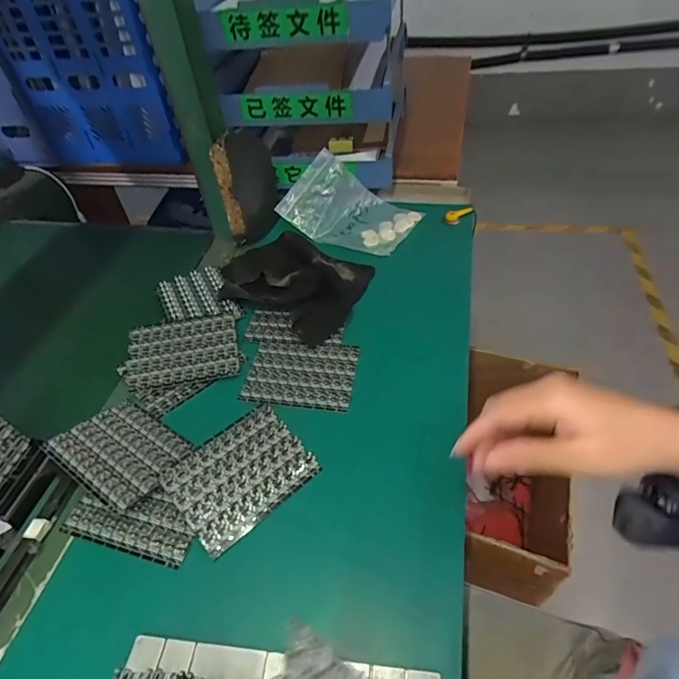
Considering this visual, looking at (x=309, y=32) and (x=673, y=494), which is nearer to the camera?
(x=673, y=494)

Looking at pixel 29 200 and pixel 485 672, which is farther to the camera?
pixel 29 200

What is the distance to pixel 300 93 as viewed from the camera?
0.608m

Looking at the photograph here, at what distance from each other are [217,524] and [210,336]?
206mm

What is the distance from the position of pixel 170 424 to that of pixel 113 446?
0.052 metres

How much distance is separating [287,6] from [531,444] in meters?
0.542

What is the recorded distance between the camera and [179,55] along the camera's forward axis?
1.571 ft

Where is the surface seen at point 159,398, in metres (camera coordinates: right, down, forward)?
(-0.179, 0.059, 0.458)

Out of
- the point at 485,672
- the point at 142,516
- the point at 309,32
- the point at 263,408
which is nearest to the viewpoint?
the point at 142,516

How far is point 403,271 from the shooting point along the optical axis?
596 millimetres

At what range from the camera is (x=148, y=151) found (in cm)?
80.2

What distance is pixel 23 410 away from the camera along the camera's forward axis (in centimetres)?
62.1

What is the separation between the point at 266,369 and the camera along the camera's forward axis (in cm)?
47.7

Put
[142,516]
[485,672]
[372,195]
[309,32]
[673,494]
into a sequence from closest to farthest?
[673,494]
[142,516]
[485,672]
[309,32]
[372,195]

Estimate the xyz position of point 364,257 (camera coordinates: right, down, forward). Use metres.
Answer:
(0.032, -0.105, 0.592)

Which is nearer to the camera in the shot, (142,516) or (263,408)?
(142,516)

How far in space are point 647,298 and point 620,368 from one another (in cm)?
26.6

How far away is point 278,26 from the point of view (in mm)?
553

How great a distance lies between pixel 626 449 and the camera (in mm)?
284

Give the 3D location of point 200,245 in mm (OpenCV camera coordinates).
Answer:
(-197, -134, 658)

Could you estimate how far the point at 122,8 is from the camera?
63.9 cm

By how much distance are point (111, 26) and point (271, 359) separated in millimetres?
567

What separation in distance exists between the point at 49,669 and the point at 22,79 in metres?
0.838
